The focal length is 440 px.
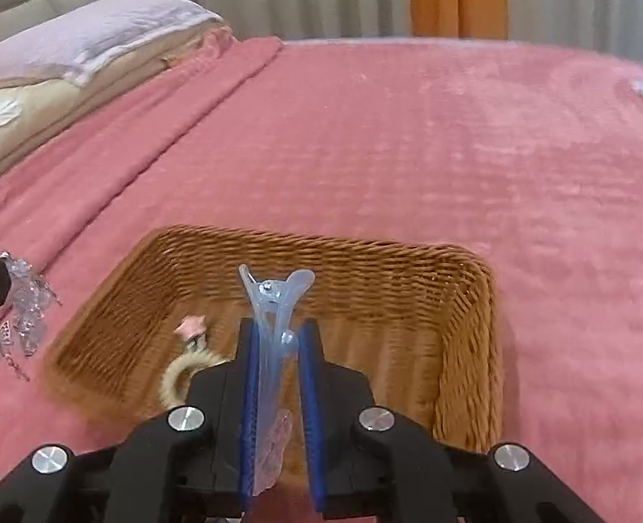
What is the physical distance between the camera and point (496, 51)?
1.022 m

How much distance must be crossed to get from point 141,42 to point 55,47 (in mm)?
232

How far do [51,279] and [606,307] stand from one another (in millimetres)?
553

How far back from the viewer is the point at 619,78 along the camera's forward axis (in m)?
0.830

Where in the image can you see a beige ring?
(178, 372)

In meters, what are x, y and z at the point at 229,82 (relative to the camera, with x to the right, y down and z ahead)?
(-0.199, -0.394, 0.901)

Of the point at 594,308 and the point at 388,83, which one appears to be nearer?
the point at 594,308

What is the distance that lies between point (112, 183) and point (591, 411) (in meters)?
0.609

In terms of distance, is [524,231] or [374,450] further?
[524,231]

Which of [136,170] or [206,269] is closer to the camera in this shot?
[206,269]

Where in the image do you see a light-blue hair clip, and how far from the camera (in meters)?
(273, 308), 0.131 meters

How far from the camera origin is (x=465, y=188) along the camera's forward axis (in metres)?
0.491

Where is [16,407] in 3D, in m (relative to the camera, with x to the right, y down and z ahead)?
(-0.250, 0.129, 0.290)

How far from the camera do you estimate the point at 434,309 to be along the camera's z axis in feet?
1.073

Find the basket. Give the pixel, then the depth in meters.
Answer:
(471, 315), 0.285 meters

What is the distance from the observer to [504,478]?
0.068 metres

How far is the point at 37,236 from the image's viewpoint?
1.533 ft

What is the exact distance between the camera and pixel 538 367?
29.4 cm

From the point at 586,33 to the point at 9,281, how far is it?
2.082 metres

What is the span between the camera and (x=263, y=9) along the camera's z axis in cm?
172.6
